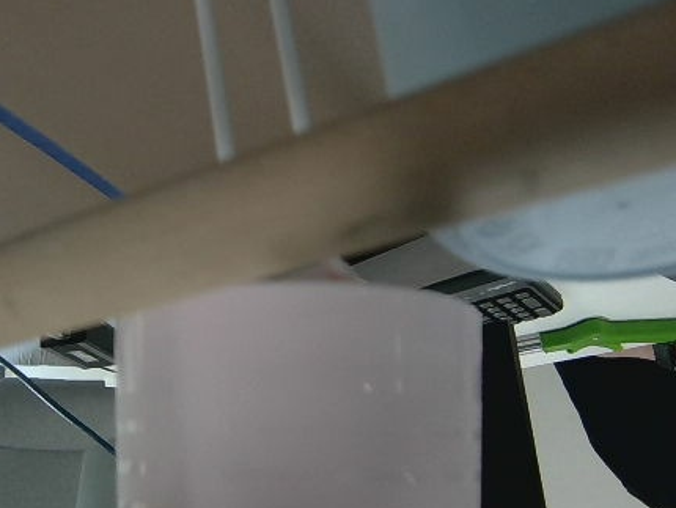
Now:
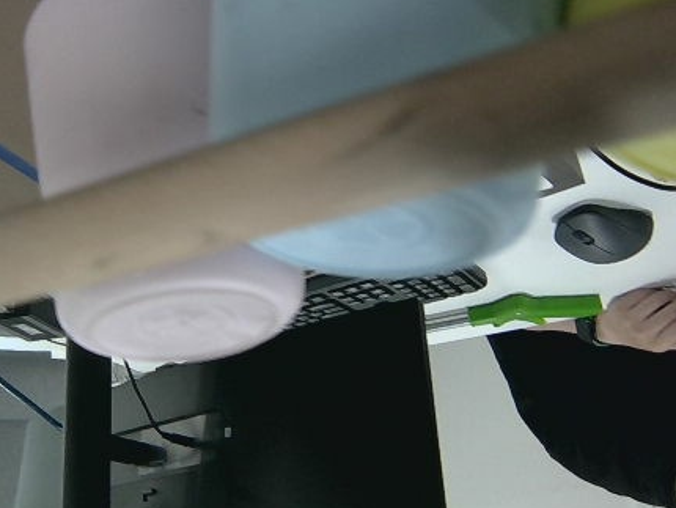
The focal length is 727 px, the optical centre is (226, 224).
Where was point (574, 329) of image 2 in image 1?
[652, 355]
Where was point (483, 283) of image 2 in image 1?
[559, 307]
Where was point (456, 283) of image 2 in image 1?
[531, 307]
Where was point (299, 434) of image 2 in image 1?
hidden
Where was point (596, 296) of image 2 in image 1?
out of view
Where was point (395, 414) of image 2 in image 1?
[489, 445]
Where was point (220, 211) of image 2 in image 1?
moved
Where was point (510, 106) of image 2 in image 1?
on the gripper
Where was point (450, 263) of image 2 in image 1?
out of view
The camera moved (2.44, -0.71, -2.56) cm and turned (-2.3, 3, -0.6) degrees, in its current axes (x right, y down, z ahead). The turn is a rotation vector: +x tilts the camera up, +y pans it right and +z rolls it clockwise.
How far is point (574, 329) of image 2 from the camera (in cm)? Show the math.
Match in image 1: (652, 355)
Lens distortion: small
With the camera's turn undone = (652, 355) rotated by (2.3, -3, 0.6) degrees = (599, 326)
Disparity in x = 599 - 574 = 25 px
Pixels from centre = 599 - 226 = 373 px
Depth = (focal length × move right - pixels from centre × move ahead) / disparity = (727 × 2.44 - 373 × (-2.56)) / 25 = (1773.88 - (-954.88)) / 25 = 2728.76 / 25 = 109.2 cm
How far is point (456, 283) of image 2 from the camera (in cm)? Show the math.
Match in image 1: (531, 307)
Lens distortion: small
With the camera's turn undone = (531, 307) rotated by (2.3, -3, 0.6) degrees = (485, 279)
Disparity in x = 485 - 456 = 29 px
Pixels from centre = 485 - 226 = 259 px
Depth = (focal length × move right - pixels from centre × move ahead) / disparity = (727 × 2.44 - 259 × (-2.56)) / 29 = (1773.88 - (-663.04)) / 29 = 2436.92 / 29 = 84.0 cm
